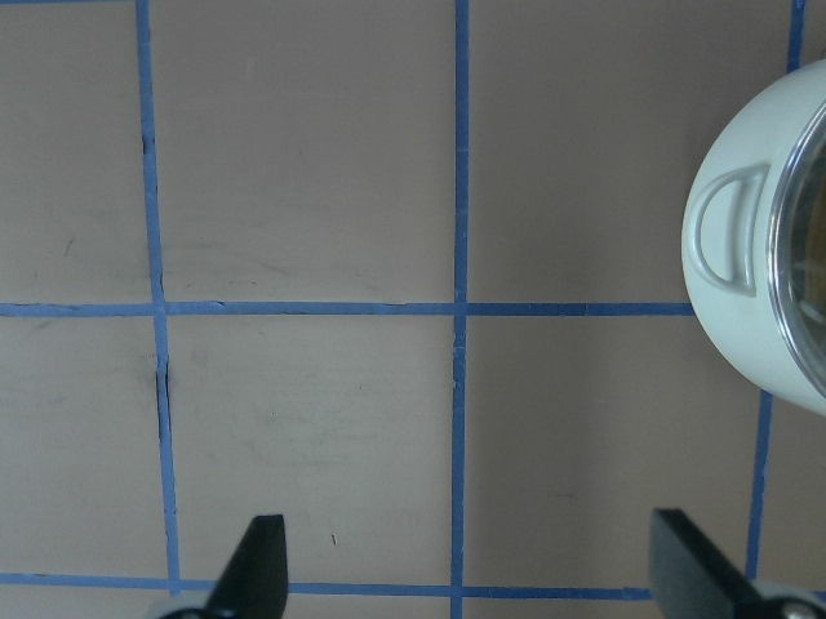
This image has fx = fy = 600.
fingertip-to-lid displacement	Right 19 cm, up 9 cm, forward 17 cm
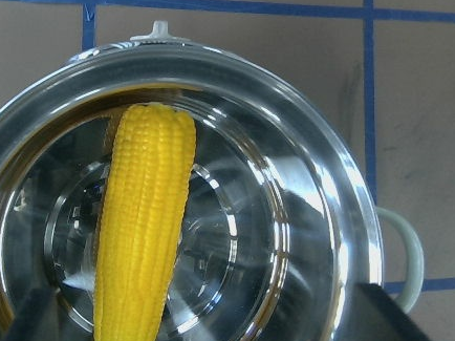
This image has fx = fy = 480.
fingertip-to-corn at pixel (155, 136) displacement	Left 2 cm, up 4 cm, forward 13 cm
